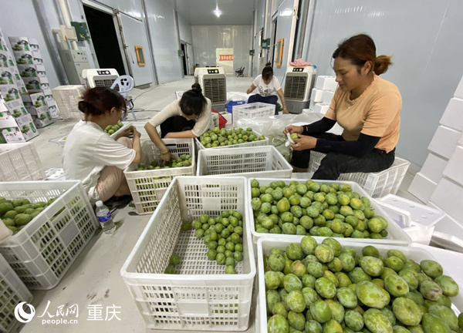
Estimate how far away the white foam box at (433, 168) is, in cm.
189.2
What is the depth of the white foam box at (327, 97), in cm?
412.3
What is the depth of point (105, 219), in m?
1.771
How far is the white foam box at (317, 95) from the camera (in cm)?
434.2
